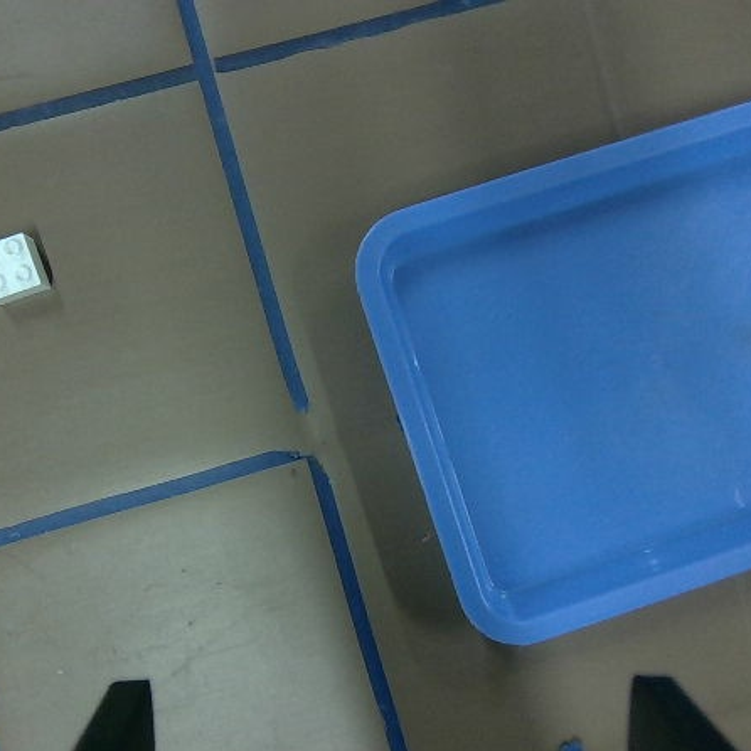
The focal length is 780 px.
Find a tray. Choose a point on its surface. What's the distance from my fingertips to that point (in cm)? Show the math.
Where the fingertips would meet: pixel (394, 687), depth ≈ 16.0 cm
Tray: pixel (620, 329), depth ≈ 48.8 cm
Ahead = object depth − fingertip depth = 48.8 − 16.0 = 32.8 cm
Right of the fingertips ≈ 16.6 cm
Down from the fingertips ≈ -10.6 cm
Straight-line distance = √(ahead² + right² + down²) = √(32.8² + 16.6² + (-10.6)²) = 38.3 cm
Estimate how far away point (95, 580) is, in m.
0.479
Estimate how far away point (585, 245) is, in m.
0.486
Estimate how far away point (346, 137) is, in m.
0.481
